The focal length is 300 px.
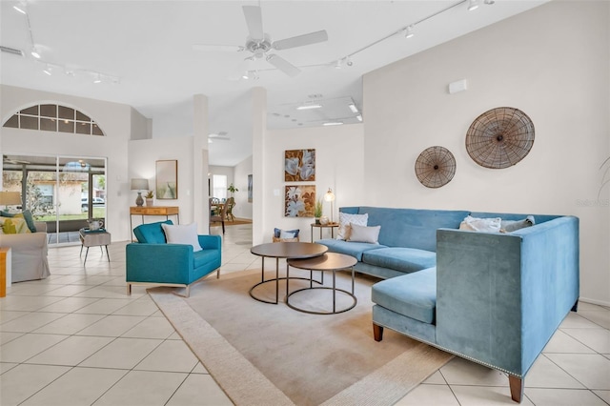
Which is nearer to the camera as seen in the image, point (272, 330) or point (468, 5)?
point (272, 330)

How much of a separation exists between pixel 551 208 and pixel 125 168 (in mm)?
8476

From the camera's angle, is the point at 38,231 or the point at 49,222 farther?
the point at 49,222

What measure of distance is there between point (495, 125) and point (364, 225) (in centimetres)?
224

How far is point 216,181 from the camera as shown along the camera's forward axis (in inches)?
544

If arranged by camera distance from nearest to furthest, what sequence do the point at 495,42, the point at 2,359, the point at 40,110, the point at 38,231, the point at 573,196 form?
the point at 2,359
the point at 573,196
the point at 495,42
the point at 38,231
the point at 40,110

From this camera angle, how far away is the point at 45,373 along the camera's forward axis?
6.35 feet

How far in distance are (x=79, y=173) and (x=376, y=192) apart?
22.4 feet

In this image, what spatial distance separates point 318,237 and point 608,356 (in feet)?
14.2

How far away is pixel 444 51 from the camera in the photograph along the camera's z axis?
14.6ft

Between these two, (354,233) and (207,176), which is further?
(207,176)

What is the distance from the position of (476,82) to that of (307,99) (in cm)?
378

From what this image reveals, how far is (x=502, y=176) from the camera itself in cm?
388

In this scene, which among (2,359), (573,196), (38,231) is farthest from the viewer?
(38,231)

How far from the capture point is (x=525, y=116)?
3664 mm

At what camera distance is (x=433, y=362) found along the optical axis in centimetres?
207

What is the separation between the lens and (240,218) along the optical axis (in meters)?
13.6

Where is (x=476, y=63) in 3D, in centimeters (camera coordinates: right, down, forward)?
(239, -195, 413)

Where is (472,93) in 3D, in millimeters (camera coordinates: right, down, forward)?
(2358, -1538, 4172)

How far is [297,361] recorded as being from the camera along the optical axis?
6.81ft

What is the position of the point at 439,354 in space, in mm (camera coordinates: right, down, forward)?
(990, 1109, 2172)

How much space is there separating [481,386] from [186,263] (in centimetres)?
288

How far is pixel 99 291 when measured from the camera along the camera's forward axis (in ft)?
11.8
